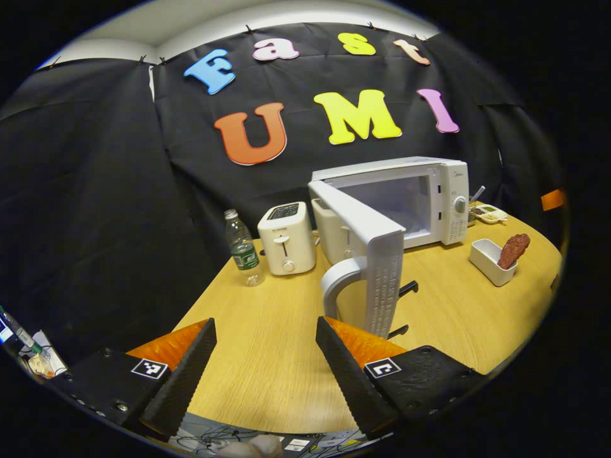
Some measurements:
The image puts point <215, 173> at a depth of 74.3 cm.
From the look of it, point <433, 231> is 45.4 cm from the camera.
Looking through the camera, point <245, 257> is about 44.7 cm away.
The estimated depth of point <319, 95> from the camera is 70.0 cm.
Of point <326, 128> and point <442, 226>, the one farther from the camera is point <326, 128>.
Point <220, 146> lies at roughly 72.2 cm from the camera.
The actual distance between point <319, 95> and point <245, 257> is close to 80.3 cm.
